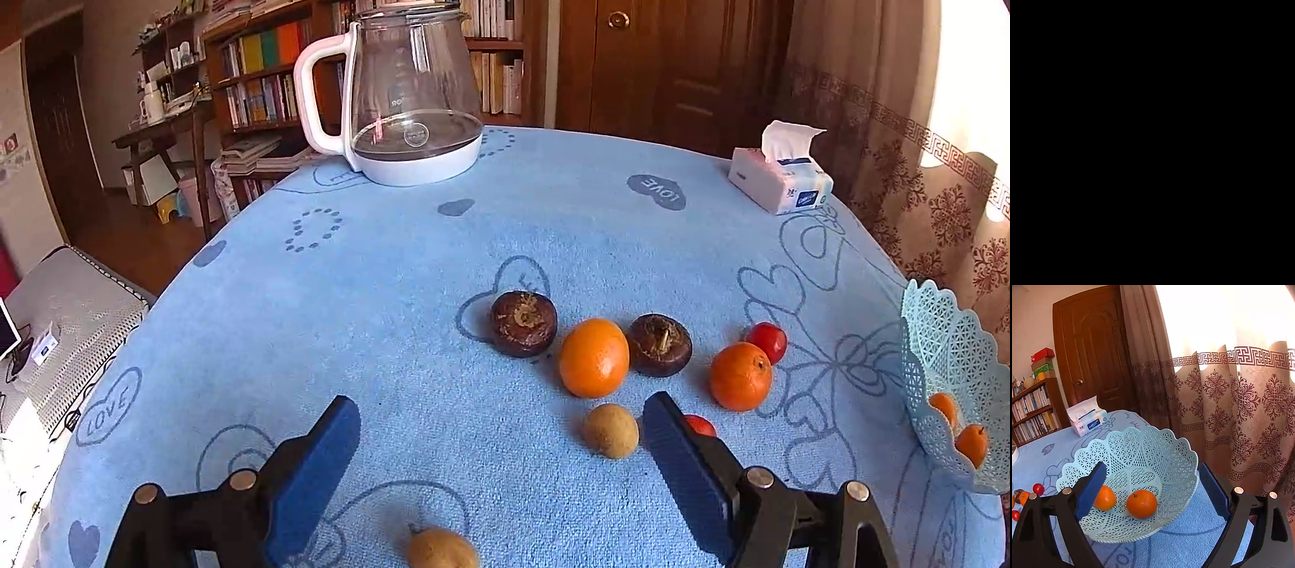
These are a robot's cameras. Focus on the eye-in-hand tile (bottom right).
The point at column 1150, row 315 appears at a camera distance of 30.6 in.
From the lens, the curtain seen at column 1251, row 415 is about 11.7 in away.
Between the point at column 1202, row 528 and the point at column 1074, row 465, the lens is nearest to the point at column 1202, row 528.
The depth of the point at column 1239, row 443 is 14.0 in.
When the pale blue lattice basket seen at column 1175, row 459 and the point at column 1108, row 497 are compared by distance to the camera, the closer is the point at column 1108, row 497.
